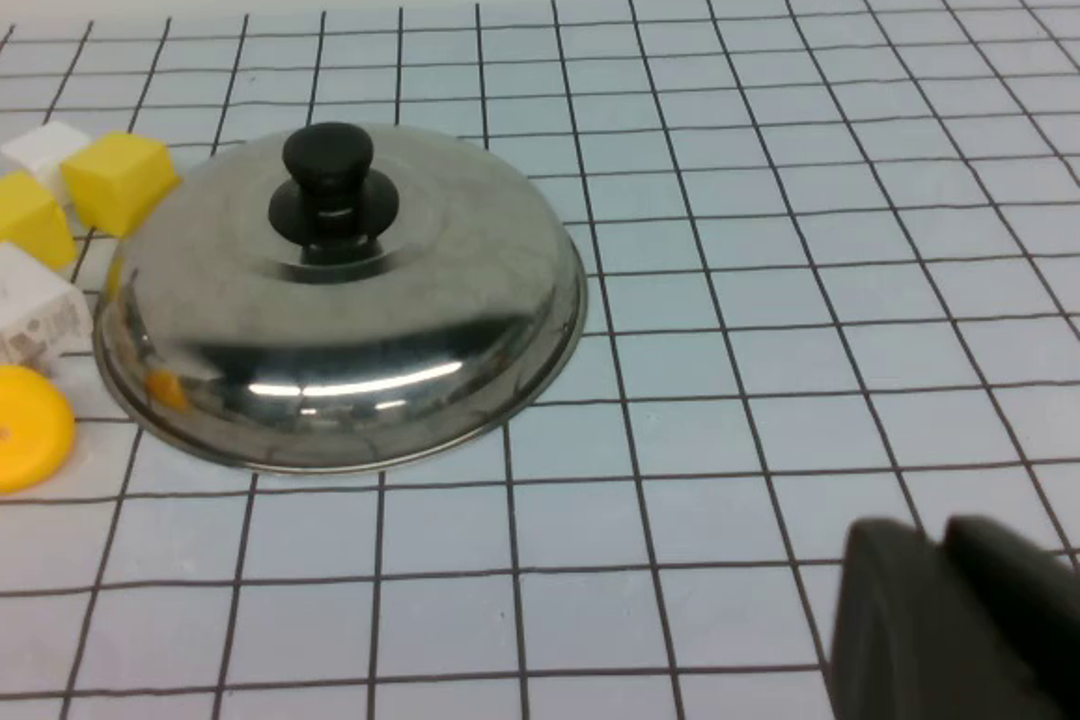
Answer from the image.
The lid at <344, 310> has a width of 14.4 cm.
